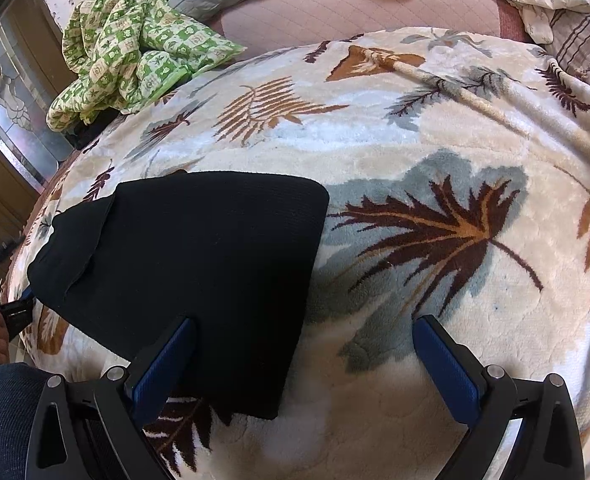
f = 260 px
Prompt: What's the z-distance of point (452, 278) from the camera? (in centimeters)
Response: From where the picture was taken, point (452, 278) is about 10.7 centimetres away.

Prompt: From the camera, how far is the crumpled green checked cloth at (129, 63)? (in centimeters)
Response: The crumpled green checked cloth at (129, 63) appears at a camera distance of 40.1 centimetres.

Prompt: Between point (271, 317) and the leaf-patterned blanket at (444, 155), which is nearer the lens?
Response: Looking at the leaf-patterned blanket at (444, 155) and point (271, 317), what sits nearer the lens is point (271, 317).

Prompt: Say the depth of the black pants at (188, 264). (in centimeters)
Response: Seen from the camera, the black pants at (188, 264) lies at a depth of 13.5 centimetres.

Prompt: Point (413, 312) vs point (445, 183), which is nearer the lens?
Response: Of point (413, 312) and point (445, 183), the shallower in depth is point (413, 312).

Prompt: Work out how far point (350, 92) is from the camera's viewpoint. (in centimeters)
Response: The depth of point (350, 92) is 23.4 centimetres.

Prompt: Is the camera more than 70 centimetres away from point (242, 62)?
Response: No

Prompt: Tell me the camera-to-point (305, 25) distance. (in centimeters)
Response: Along the camera's viewing axis, point (305, 25) is 40.7 centimetres out.

